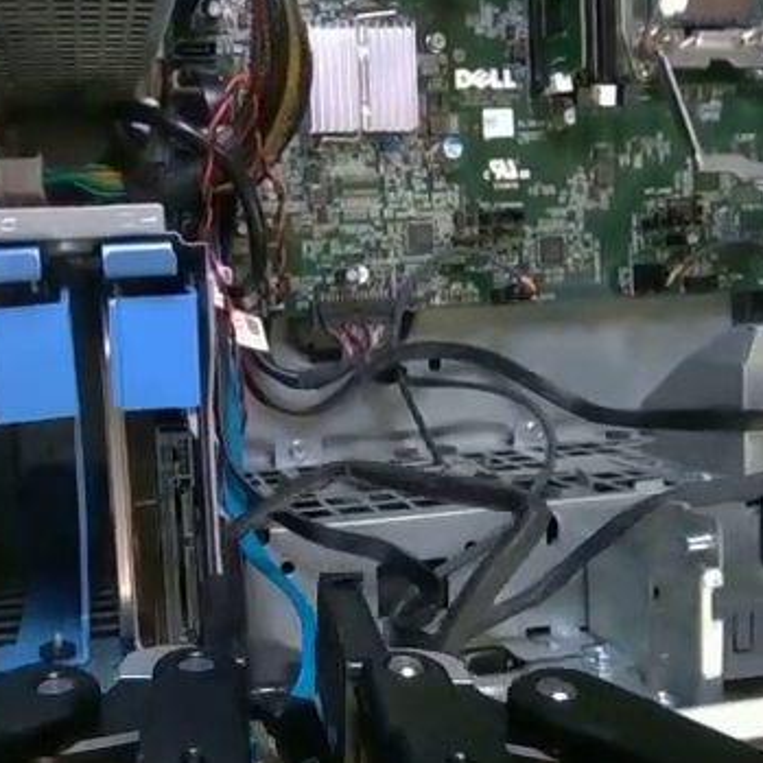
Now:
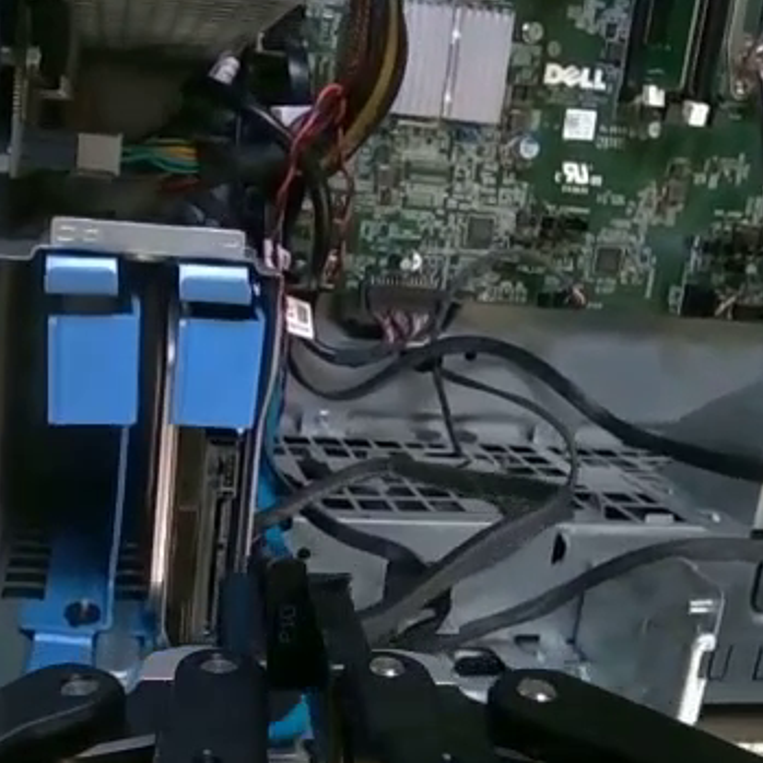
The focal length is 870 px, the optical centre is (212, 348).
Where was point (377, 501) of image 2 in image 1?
[357, 507]
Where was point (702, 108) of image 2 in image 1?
[610, 88]
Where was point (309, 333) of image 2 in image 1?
[262, 347]
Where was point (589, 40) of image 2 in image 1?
[491, 44]
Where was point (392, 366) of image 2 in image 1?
[355, 376]
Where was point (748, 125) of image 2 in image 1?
[659, 105]
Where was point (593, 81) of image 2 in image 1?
[503, 81]
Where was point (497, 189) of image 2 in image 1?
[430, 193]
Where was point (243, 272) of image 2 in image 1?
[167, 244]
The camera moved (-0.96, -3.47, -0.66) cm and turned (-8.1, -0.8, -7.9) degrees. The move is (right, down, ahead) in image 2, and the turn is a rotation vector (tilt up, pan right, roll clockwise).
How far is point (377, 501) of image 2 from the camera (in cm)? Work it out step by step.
Match in image 1: (357, 507)
Lens distortion: small
With the camera's turn undone = (357, 507) rotated by (8.1, 0.8, 7.9) degrees = (352, 402)
Shift in y = 402 − 501 = -99 px
Pixels from centre = 402 − 348 = 54 px
Depth = (focal length × move down − pixels from centre × move ahead) ÷ shift = (870 × (-3.47) − 54 × (-0.66)) ÷ (-99) = (-3018.9 − (-35.64)) ÷ (-99) = -2983.26 ÷ (-99) = 30.1 cm
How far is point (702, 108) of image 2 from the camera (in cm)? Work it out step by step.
Match in image 1: (610, 88)
Lens distortion: small
With the camera's turn undone = (610, 88) rotated by (8.1, 0.8, 7.9) degrees = (688, 8)
Shift in y = 8 − 108 = -100 px
Pixels from centre = 8 − 348 = -340 px
Depth = (focal length × move down − pixels from centre × move ahead) ÷ shift = (870 × (-3.47) − (-340) × (-0.66)) ÷ (-100) = (-3018.9 − 224.4) ÷ (-100) = -3243.3 ÷ (-100) = 32.4 cm
